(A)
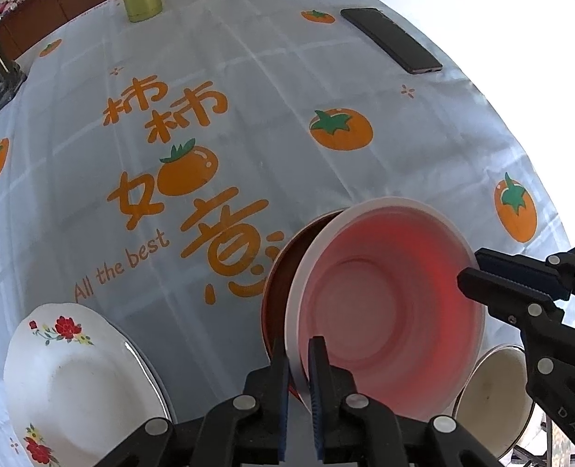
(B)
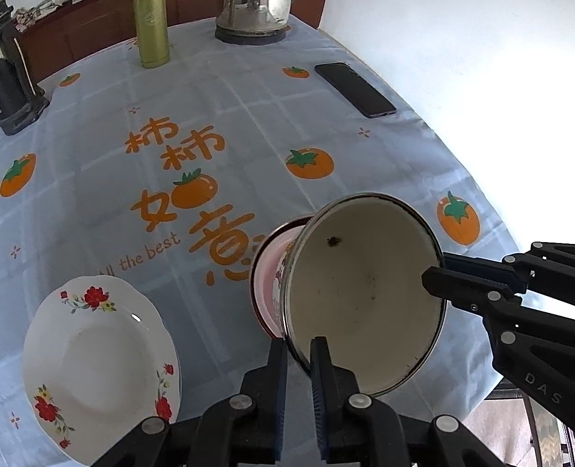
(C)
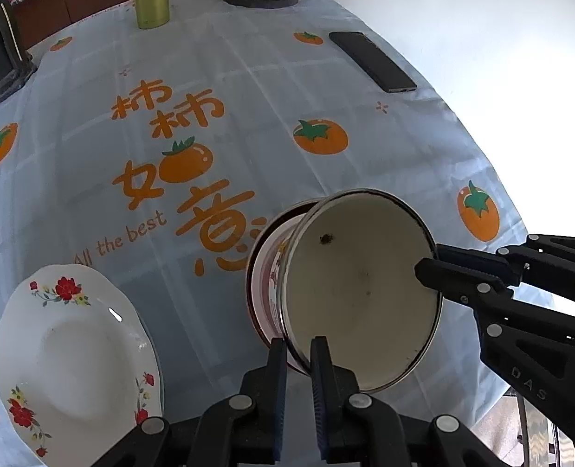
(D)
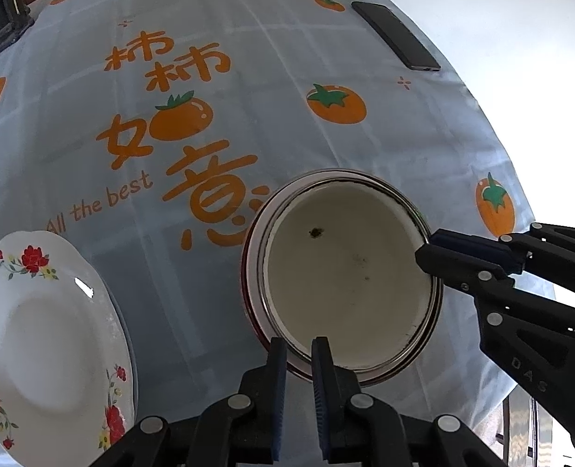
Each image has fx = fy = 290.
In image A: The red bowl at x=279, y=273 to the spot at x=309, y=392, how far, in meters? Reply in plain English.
~0.072 meters
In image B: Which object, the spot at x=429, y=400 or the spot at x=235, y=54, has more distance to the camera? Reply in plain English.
The spot at x=235, y=54 is farther.
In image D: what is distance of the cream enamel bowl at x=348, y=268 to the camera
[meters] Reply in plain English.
It's 0.178 meters away.
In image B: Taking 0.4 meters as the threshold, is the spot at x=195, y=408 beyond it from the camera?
No.
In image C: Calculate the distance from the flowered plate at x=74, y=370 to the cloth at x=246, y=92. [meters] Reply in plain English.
roughly 0.341 meters
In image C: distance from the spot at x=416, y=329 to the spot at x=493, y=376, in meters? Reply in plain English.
It comes to 0.209 meters.
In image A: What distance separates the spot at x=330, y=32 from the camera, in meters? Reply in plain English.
The camera is 0.315 meters from the spot at x=330, y=32.
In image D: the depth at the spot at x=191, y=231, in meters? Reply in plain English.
I'd say 0.199 meters.
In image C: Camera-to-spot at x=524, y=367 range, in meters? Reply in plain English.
About 0.069 meters from the camera.
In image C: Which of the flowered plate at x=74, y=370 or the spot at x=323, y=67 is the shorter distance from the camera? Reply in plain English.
The flowered plate at x=74, y=370, I think.
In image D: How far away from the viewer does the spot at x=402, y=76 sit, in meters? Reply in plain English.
Estimated at 0.302 meters.
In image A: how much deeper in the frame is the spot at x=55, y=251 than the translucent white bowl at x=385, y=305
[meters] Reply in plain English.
Something like 0.038 meters.
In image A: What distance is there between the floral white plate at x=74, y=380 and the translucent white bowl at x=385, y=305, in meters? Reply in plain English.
0.243 meters
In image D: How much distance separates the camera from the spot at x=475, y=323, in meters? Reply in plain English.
It's about 0.233 meters away.
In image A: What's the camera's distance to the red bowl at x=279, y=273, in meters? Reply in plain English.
Roughly 0.158 meters from the viewpoint.
